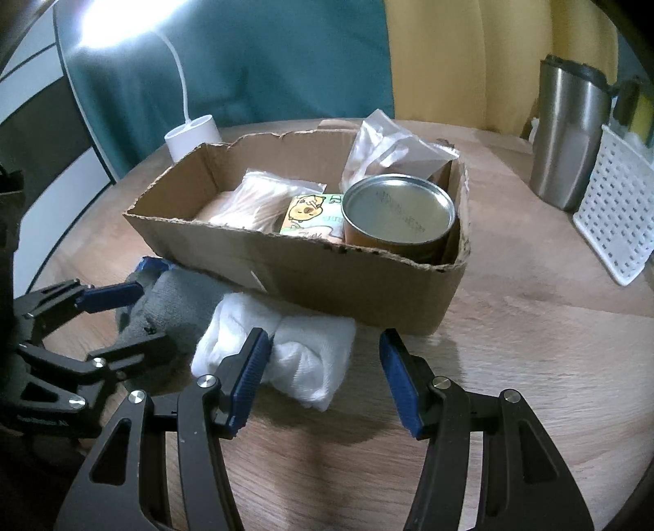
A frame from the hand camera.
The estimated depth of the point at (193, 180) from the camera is 0.237 meters.
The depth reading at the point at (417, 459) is 0.092 meters.
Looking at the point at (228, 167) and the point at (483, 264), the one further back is the point at (228, 167).
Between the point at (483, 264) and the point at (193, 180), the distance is 0.287 meters.
